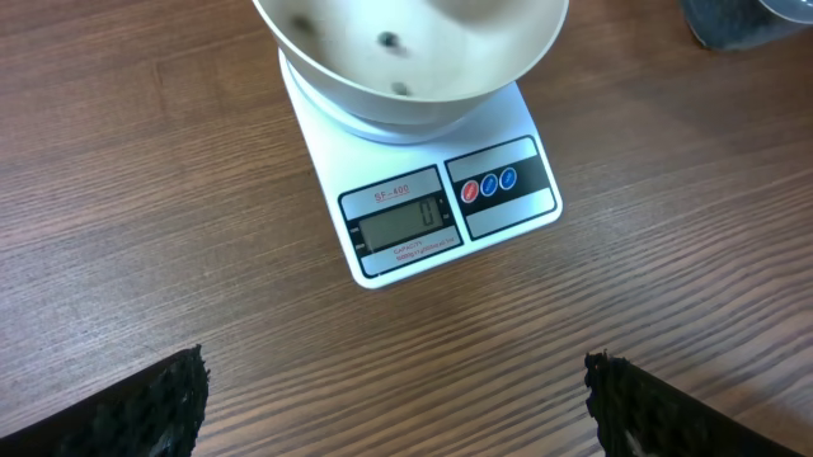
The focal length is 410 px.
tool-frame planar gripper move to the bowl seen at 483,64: 5 centimeters right; 5 centimeters up.
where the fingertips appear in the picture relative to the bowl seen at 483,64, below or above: Below.
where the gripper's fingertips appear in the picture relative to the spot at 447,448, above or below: Above.
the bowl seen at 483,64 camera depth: 26 centimeters.
